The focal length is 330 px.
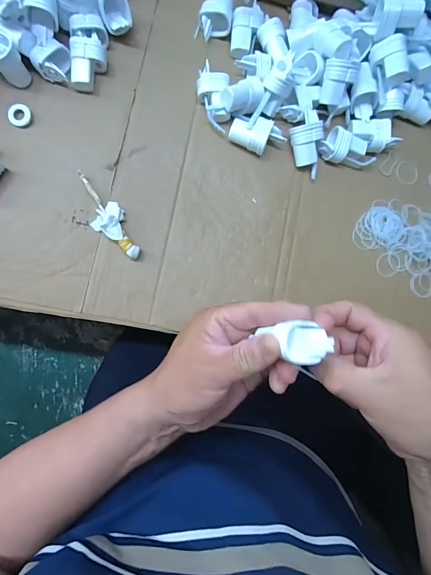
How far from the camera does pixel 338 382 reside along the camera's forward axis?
238mm

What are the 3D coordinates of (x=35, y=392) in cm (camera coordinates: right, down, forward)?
(-54.7, 31.8, 99.2)

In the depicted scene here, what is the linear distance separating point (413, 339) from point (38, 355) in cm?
103.6

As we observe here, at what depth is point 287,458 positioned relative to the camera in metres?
0.35

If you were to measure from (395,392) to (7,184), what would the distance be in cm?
39.9

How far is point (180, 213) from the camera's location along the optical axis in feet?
1.20

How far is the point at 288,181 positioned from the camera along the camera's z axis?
15.28 inches

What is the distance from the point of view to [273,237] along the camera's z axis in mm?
380

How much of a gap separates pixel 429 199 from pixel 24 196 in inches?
18.79

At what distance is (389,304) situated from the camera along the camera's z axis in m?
0.40

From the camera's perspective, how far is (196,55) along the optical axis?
0.38 m

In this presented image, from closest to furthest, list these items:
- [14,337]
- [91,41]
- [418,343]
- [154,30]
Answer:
[418,343], [91,41], [154,30], [14,337]

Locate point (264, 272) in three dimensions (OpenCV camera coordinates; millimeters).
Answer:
(57, -18, 377)

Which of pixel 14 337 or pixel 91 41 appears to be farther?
pixel 14 337

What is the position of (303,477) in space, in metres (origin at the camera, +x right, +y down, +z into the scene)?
(0.090, 0.193, 0.337)

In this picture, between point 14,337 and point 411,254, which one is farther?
point 14,337

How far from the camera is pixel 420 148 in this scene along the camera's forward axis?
412 mm

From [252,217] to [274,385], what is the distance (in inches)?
8.00

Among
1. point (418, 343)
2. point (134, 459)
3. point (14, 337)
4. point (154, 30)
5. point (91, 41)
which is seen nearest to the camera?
point (418, 343)

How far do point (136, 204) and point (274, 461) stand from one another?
31.3 centimetres

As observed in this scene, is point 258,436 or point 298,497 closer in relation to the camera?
point 298,497

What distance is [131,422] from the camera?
0.27m
